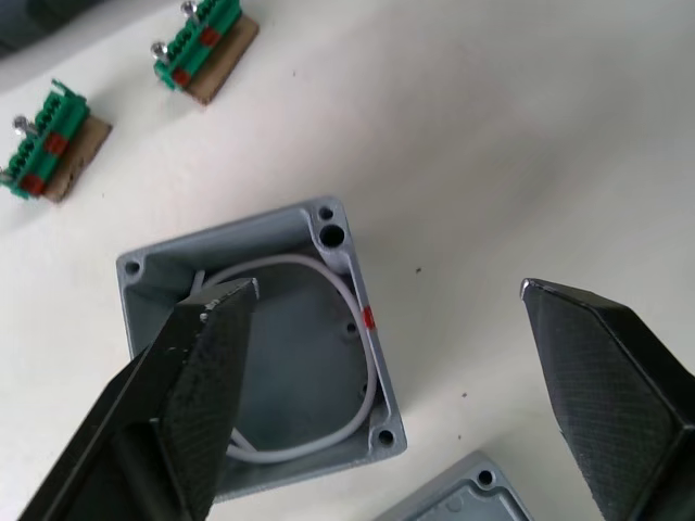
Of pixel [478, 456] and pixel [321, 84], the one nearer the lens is pixel [478, 456].
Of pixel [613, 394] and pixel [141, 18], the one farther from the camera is pixel [141, 18].
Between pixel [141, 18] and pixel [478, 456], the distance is 23.5 cm.
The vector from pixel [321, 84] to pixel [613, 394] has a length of 16.0 cm.
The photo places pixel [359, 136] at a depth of 17.8 cm.
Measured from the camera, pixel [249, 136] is 18.2 cm away.
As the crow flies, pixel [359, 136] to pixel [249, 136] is 4.7 cm.
